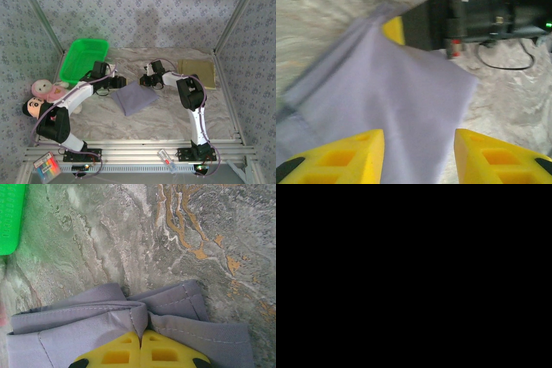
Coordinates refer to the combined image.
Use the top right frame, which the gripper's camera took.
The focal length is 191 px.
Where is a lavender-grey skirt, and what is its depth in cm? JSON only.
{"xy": [404, 97], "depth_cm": 24.6}
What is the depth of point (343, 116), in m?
0.210
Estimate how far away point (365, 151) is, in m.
0.068
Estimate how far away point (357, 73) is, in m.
0.226
